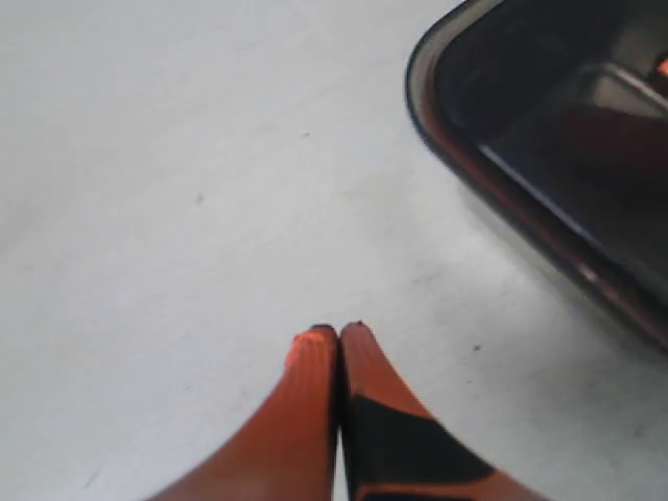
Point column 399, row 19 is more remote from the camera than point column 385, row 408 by 0.21 m.
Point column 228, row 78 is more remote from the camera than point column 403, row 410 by 0.21 m.
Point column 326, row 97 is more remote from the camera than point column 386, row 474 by 0.21 m.
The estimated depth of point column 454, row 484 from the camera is 0.06 m.
